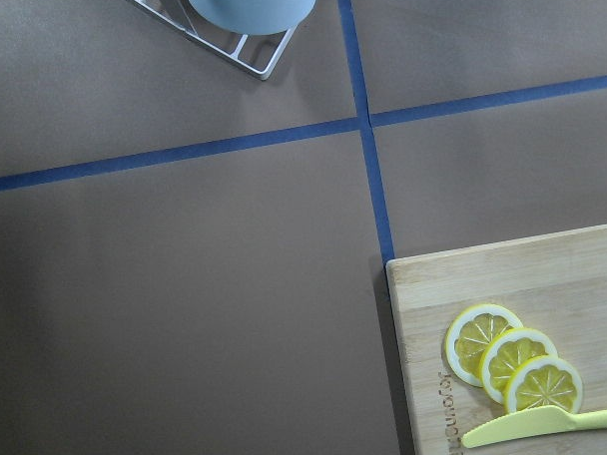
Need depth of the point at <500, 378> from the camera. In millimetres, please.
Approximately 326 millimetres.
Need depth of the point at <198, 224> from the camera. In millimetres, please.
Approximately 347 millimetres.
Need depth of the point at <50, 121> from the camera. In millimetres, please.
Approximately 349 millimetres.
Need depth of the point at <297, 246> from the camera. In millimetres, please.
Approximately 347 millimetres.
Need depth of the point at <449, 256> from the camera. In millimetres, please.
Approximately 336 millimetres.
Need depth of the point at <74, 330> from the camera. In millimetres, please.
Approximately 345 millimetres.
